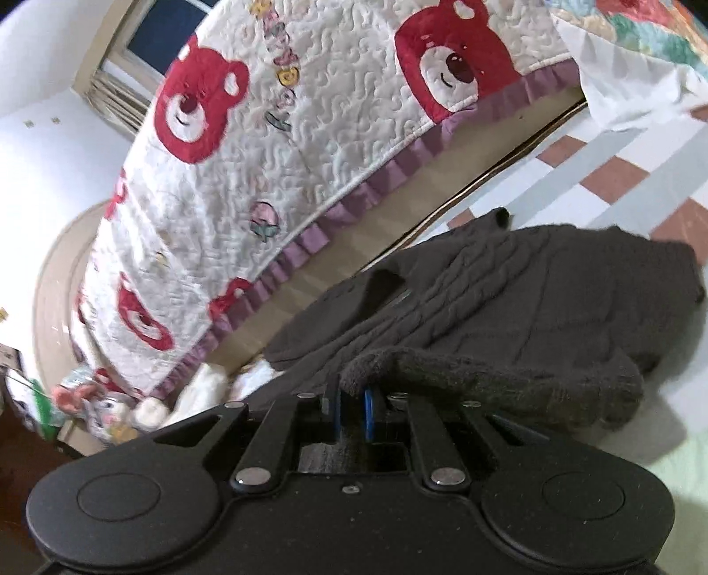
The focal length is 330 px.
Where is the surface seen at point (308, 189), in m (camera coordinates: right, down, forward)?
(-0.066, -0.187, 0.523)

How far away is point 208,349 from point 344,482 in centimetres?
76.8

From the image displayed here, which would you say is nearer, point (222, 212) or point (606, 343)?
point (606, 343)

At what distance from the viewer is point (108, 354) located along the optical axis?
2.723ft

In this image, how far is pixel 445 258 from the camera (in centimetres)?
34.5

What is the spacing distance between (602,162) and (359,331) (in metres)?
0.368

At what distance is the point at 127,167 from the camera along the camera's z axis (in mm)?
550

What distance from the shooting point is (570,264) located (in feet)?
0.718

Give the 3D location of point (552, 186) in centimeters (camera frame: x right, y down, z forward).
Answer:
(24.9, -14.0, 32.6)

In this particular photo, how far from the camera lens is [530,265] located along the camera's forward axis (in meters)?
0.255

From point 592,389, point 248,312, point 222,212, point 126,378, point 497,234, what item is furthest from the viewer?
point 126,378

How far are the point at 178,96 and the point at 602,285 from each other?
653 millimetres

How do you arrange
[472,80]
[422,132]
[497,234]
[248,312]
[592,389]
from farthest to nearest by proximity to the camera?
[248,312] > [422,132] > [472,80] > [497,234] > [592,389]

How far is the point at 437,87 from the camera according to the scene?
1.235 ft

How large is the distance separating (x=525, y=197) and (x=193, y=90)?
54.9 cm

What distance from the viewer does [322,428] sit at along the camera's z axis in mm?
91

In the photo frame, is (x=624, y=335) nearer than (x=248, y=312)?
Yes

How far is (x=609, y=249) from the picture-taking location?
0.621 ft

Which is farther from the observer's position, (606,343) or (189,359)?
(189,359)

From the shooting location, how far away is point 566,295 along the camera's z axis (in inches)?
8.42

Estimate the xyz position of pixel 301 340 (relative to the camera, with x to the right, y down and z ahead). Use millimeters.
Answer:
(-78, 65, 547)

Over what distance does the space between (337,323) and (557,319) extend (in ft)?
1.028

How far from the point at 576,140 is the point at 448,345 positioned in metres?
0.346
